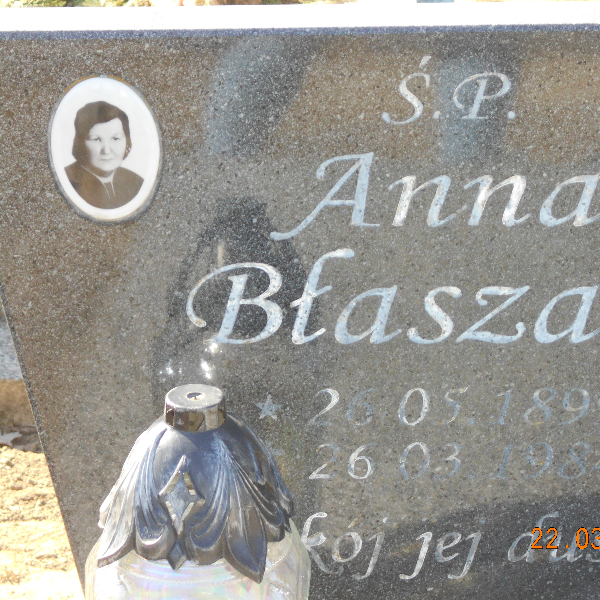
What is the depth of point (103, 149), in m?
2.115
